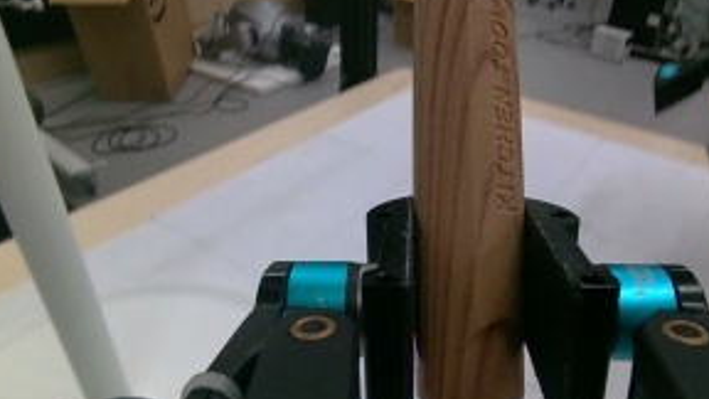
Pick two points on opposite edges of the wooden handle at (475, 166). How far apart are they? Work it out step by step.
Actual span ≈ 1.9 cm
Opposite edges: (417, 166), (520, 166)
Apparent span = 520 - 417 = 103 px
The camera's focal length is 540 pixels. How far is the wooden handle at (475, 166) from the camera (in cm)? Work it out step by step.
Distance from the camera = focal length · actual span / apparent span = 540 · 1.9 / 103 = 10.0 cm
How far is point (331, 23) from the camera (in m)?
3.454
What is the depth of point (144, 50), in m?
2.173
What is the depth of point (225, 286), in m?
0.353
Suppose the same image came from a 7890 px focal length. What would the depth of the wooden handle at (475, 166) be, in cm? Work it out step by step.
Distance from the camera = focal length · actual span / apparent span = 7890 · 1.9 / 103 = 145.5 cm
